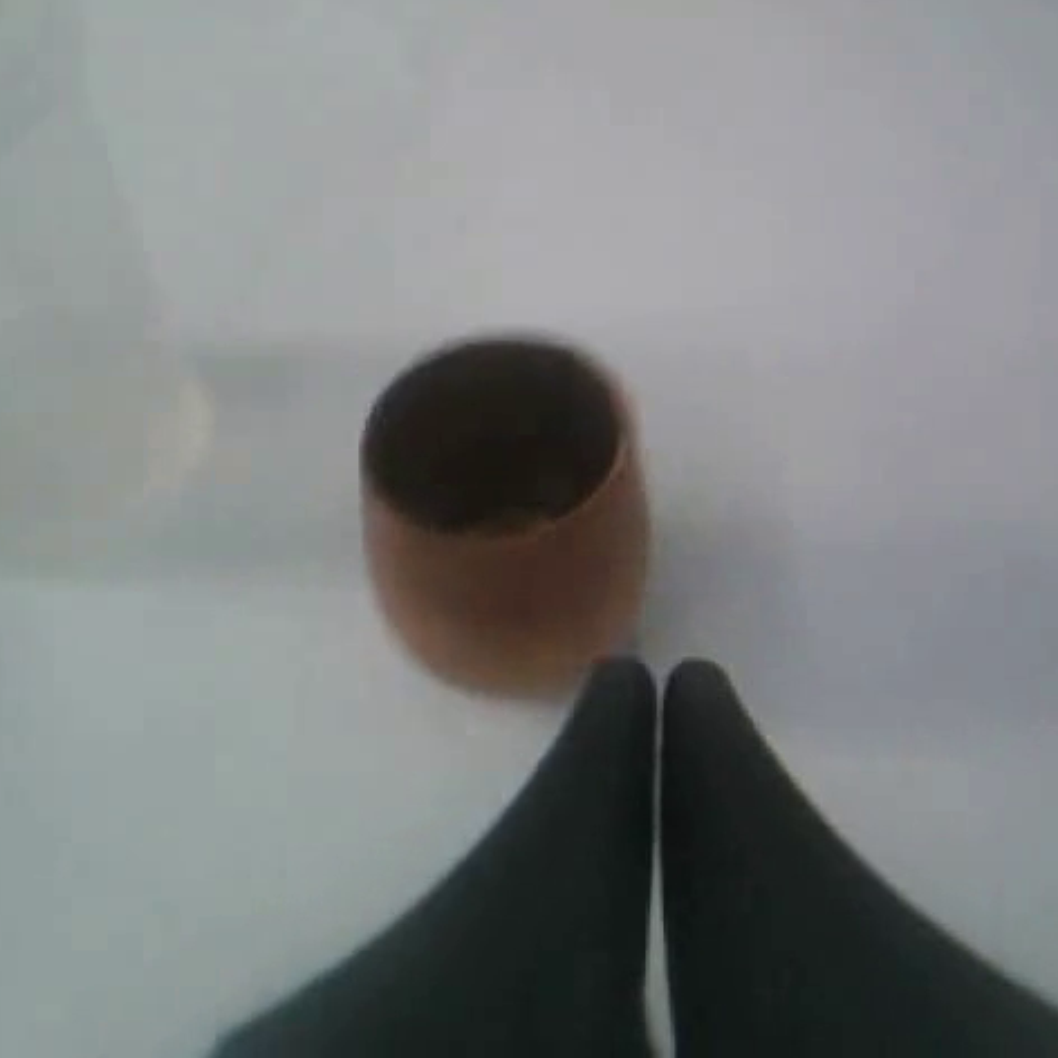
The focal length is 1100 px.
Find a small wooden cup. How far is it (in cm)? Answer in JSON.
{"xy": [503, 487], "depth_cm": 31.4}
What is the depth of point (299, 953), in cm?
26.5
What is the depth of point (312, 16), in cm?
53.3
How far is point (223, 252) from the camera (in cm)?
42.4
